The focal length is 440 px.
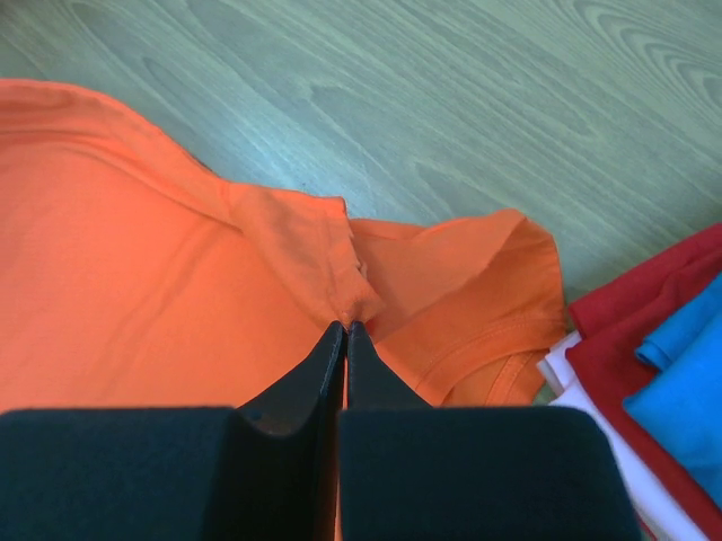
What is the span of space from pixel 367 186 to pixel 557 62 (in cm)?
16.9

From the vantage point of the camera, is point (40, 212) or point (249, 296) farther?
point (40, 212)

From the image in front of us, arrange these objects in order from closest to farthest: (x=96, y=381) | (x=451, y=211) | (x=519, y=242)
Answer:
(x=519, y=242), (x=451, y=211), (x=96, y=381)

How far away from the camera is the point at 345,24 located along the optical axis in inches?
14.02

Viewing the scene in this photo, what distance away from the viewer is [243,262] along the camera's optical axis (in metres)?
0.35

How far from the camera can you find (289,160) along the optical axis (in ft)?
1.16

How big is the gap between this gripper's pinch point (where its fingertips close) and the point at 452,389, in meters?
0.18

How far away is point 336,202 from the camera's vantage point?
0.28 metres

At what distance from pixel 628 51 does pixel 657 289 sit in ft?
0.63

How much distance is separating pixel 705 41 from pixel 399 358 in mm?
314

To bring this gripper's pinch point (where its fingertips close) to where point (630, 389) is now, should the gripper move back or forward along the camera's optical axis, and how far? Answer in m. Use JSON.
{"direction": "forward", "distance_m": 0.073}

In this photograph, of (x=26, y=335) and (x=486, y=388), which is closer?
(x=486, y=388)

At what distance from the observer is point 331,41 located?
357 millimetres

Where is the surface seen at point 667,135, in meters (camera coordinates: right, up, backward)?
(0.215, 0.097, -0.310)

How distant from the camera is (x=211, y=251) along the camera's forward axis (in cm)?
35.1

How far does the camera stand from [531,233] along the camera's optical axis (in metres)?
0.30

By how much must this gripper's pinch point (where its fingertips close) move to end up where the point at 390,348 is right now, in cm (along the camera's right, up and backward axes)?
(2.5, -3.3, -16.0)

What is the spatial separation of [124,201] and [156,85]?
10.4cm

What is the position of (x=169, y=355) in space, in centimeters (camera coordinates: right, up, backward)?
(-15.4, -6.6, -35.0)

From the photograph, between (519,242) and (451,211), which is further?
(451,211)

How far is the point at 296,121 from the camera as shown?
0.35 metres

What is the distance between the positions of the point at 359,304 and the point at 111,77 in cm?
35.8

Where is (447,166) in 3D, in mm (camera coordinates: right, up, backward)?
(62, 80, -332)

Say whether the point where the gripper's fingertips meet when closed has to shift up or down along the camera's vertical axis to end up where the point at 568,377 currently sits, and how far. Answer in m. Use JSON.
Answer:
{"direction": "down", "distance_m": 0.041}

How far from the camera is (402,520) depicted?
29mm

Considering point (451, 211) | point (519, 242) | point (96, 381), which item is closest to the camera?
point (519, 242)

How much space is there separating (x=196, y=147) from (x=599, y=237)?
320mm
